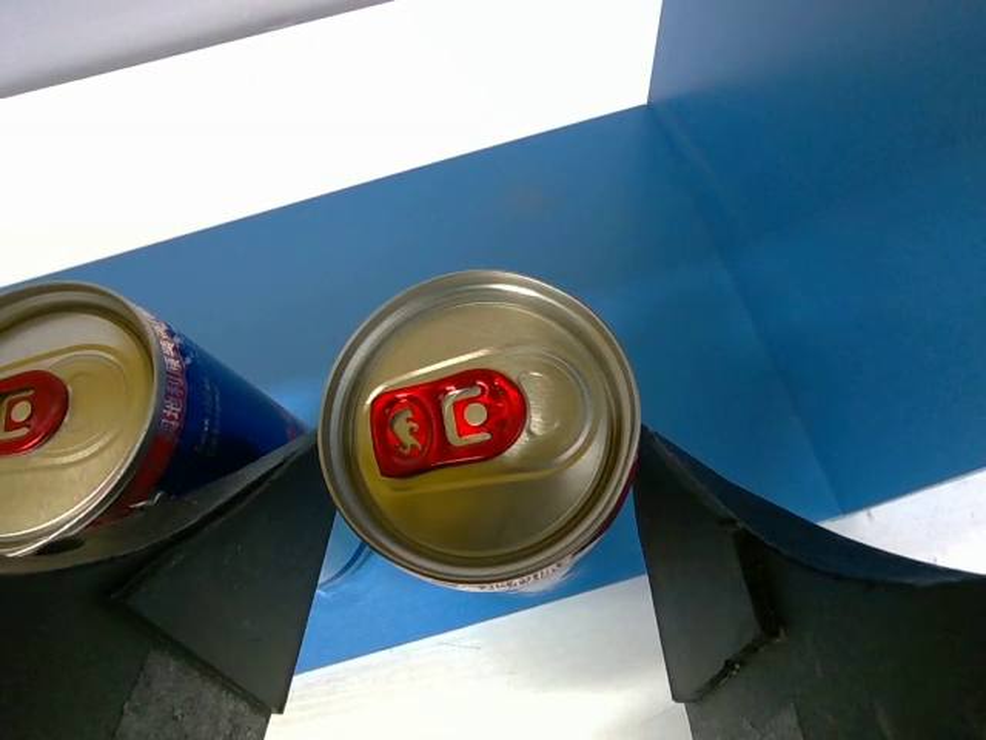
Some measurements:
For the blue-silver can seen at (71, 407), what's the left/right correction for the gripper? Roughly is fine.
0.07 meters to the left.
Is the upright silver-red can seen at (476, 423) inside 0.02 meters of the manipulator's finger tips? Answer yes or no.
No.
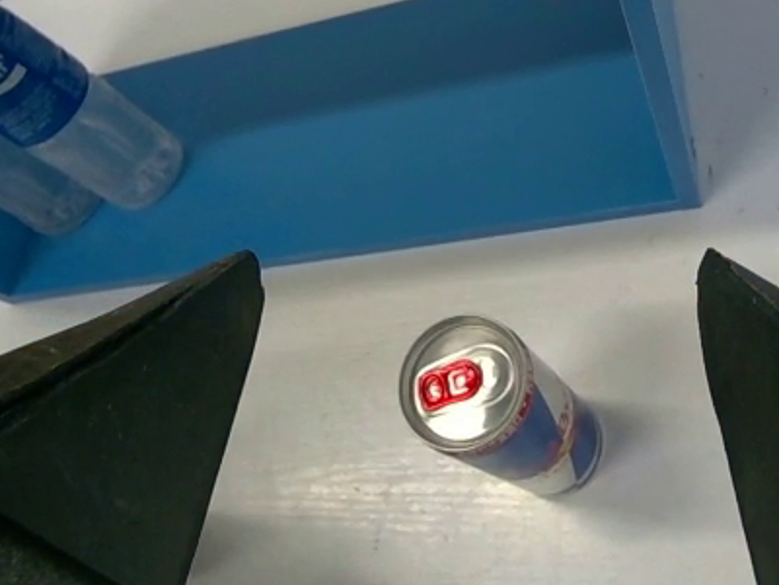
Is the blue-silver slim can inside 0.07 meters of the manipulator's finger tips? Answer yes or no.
No.
